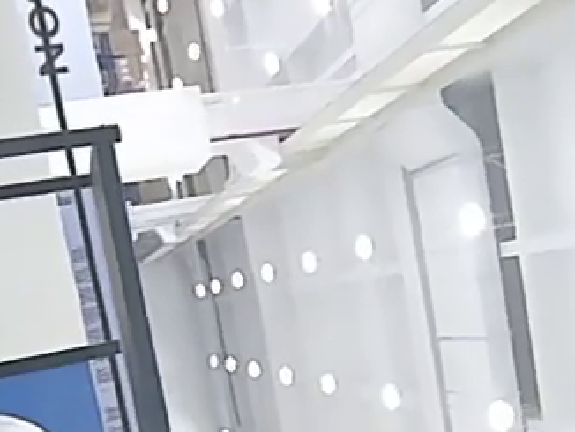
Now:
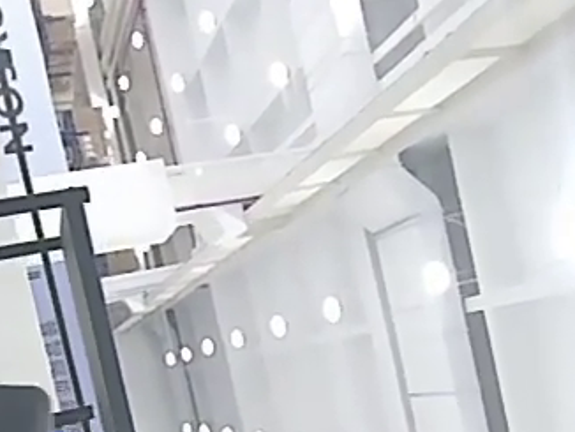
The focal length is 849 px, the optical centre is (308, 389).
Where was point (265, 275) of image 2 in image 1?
[298, 210]
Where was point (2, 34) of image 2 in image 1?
out of view
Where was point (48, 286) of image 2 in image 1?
[78, 215]
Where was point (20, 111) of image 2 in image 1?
[55, 32]
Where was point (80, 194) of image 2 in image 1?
[111, 133]
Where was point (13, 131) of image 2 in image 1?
[47, 52]
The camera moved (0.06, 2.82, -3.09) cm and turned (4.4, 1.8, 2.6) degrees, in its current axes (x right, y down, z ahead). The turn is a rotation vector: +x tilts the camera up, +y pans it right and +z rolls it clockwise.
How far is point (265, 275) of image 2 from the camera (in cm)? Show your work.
Match in image 1: (298, 210)
Lens distortion: small
With the camera's turn undone = (298, 210) rotated by (-4.4, -1.8, -2.6) degrees = (265, 278)
Parallax in y = 278 - 275 = 3 px, too small to triangulate
Depth ≈ 702.8 cm
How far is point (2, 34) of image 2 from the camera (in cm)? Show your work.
Match in image 1: out of view, so can't triangulate
Depth ≈ 321.1 cm
